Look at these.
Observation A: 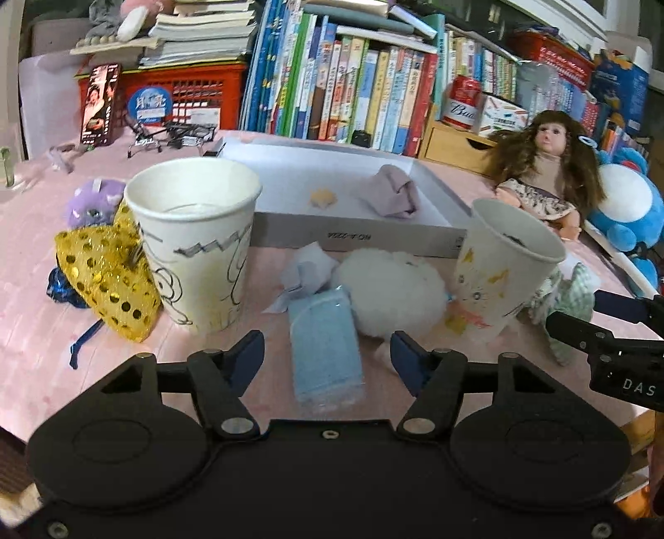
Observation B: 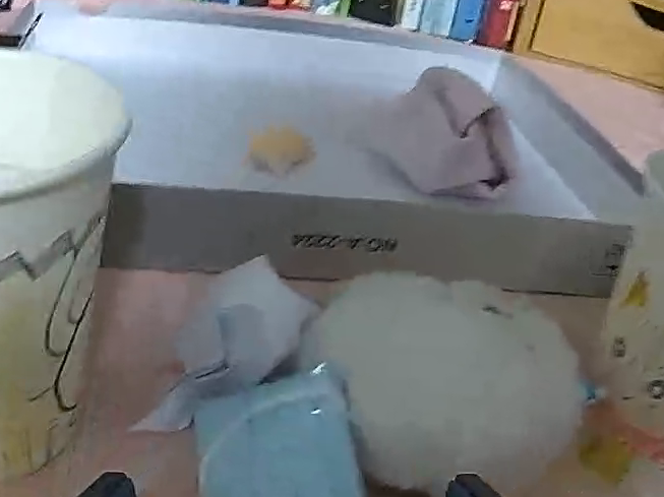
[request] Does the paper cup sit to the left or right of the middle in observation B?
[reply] left
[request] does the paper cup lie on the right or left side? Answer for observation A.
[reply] left
